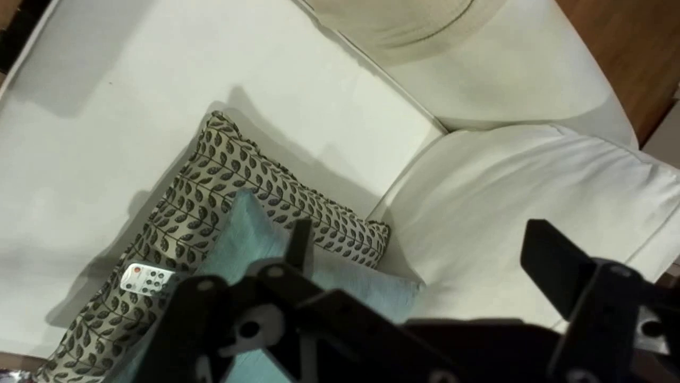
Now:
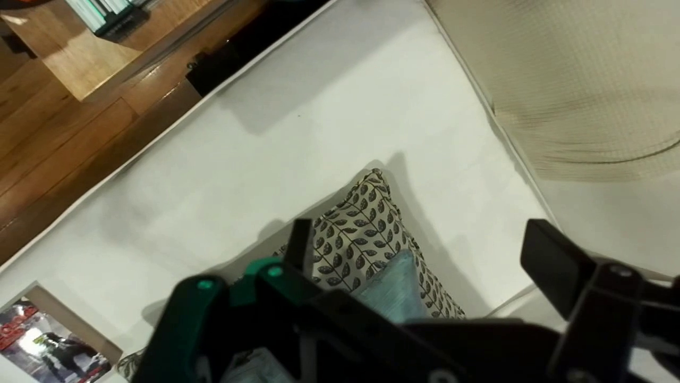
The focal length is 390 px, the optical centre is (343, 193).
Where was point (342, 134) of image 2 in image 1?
[168, 86]
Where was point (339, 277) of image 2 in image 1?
[210, 226]
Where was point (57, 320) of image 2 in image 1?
out of view
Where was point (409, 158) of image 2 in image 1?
[249, 88]
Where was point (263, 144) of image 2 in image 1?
[87, 123]
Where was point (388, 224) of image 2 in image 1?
[242, 162]
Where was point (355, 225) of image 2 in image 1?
[209, 174]
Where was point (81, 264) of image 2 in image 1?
out of view
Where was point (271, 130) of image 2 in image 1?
[88, 105]
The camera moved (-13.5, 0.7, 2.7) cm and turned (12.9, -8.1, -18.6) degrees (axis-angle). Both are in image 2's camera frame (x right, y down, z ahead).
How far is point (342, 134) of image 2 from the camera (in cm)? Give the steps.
Match in image 1: (168, 86)
Lens distortion: small
Corrected for the turn = (168, 86) rotated by (-12.9, 8.1, 18.6) degrees = (262, 141)
Shift in x = 262 - 342 = -80 px
Pixels from centre = 262 - 343 = -81 px
Depth = (focal length × move right - pixels from centre × move ahead) / shift = (390 × (-13.5) - (-81) × 2.7) / (-80) = (-5265 - (-218.7)) / (-80) = -5046.3 / (-80) = 63.1 cm
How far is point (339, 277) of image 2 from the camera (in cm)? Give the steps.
Match in image 1: (210, 226)
Lens distortion: small
Corrected for the turn = (210, 226) rotated by (-12.9, 8.1, 18.6) degrees = (248, 277)
Shift in x = 248 - 339 = -91 px
Pixels from centre = 248 - 343 = -95 px
Depth = (focal length × move right - pixels from centre × move ahead) / shift = (390 × (-13.5) - (-95) × 2.7) / (-91) = (-5265 - (-256.5)) / (-91) = -5008.5 / (-91) = 55.0 cm
